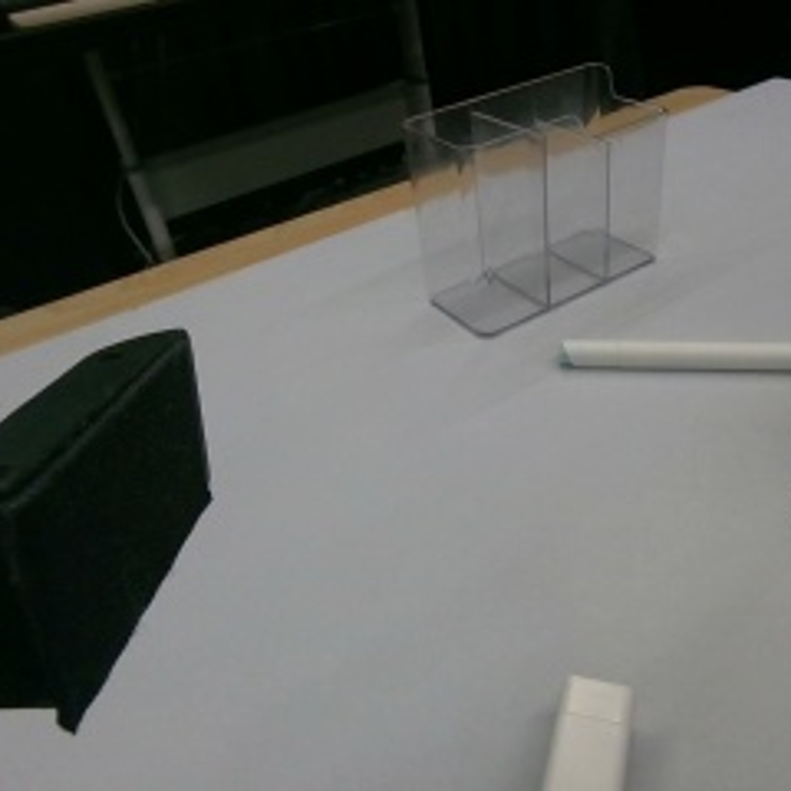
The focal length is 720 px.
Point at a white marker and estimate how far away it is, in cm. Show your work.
Position in the image: (588, 756)
Edges: (554, 731), (628, 746)
Size in pixels = √((628 - 554)² + (746 - 731)²) = 76 px
True size ≈ 1.9 cm
Depth = focal length × true size / size in pixels = 720 × 1.9 / 76 = 18.0 cm
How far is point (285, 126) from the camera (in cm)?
177.0
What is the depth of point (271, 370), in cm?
37.8
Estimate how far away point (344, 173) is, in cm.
234.5
